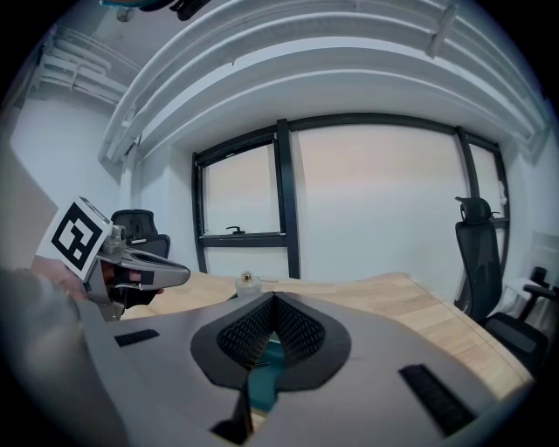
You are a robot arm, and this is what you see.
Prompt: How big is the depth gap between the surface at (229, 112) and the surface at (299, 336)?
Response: Taking the surface at (299, 336) as the reference, the surface at (229, 112) is farther away by 62.5 centimeters.

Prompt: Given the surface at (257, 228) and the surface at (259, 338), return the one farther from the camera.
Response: Between the surface at (257, 228) and the surface at (259, 338), the one lying at greater depth is the surface at (257, 228).

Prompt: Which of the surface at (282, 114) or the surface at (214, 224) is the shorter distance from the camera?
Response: The surface at (282, 114) and the surface at (214, 224) differ in depth, and the closer of them is the surface at (282, 114).

